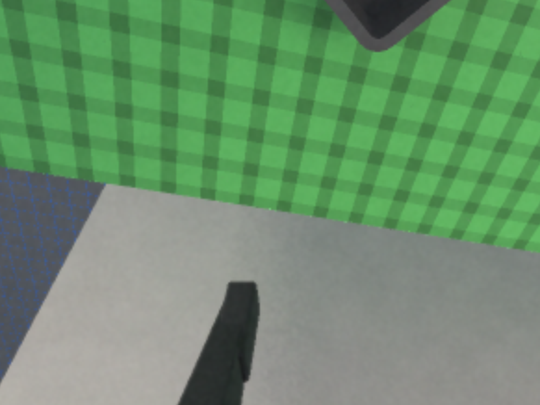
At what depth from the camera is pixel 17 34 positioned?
359mm

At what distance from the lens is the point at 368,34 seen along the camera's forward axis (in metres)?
0.292

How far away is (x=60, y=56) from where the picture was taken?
36.5 cm

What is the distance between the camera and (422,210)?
419 millimetres

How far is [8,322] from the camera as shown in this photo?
1958mm

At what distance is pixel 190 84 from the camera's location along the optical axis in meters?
0.368

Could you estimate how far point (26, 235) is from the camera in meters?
1.680

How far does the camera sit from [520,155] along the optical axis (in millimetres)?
378

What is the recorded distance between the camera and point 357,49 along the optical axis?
341 millimetres
